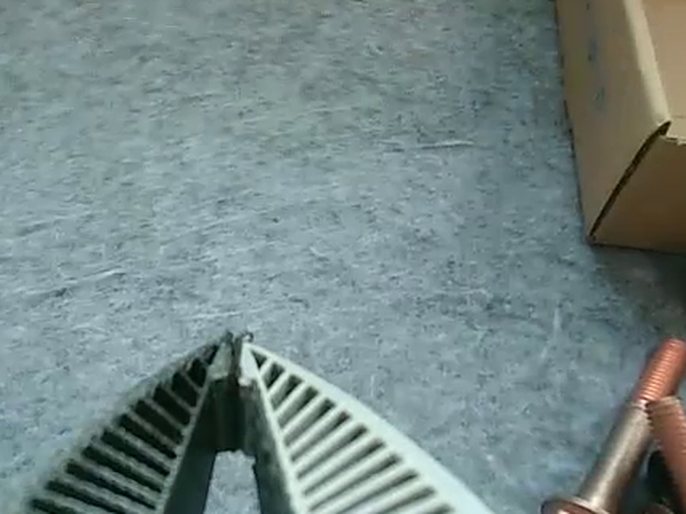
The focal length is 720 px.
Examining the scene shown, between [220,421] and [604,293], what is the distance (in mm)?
151

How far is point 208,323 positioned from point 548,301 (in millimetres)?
104

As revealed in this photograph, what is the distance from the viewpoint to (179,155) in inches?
9.86

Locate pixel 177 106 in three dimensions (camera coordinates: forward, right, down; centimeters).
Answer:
(26.4, -6.1, -5.6)

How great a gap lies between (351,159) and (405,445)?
0.547 feet

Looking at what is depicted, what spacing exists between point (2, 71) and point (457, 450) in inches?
8.43

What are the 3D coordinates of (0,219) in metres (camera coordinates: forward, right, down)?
(0.229, -0.112, -0.012)

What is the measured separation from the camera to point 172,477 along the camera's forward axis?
9.5cm

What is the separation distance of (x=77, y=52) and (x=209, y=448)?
0.213m

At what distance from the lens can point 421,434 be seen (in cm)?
19.9

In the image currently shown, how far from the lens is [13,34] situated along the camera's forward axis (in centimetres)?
28.0

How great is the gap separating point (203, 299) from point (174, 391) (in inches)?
4.06

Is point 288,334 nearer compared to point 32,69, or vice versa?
point 288,334

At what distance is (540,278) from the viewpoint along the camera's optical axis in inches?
9.18

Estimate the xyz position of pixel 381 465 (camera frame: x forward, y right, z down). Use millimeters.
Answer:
(97, 5, 27)

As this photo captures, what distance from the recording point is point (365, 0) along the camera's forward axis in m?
0.308

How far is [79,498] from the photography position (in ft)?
0.292

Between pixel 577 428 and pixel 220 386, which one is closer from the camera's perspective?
pixel 220 386

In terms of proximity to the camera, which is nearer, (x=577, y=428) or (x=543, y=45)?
(x=577, y=428)

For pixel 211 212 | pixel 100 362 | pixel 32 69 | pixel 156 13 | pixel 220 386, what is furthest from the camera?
pixel 156 13

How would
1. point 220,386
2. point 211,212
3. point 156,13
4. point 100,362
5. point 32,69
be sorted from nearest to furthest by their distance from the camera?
point 220,386
point 100,362
point 211,212
point 32,69
point 156,13

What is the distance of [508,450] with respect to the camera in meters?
0.200

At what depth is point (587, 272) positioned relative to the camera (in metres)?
0.236
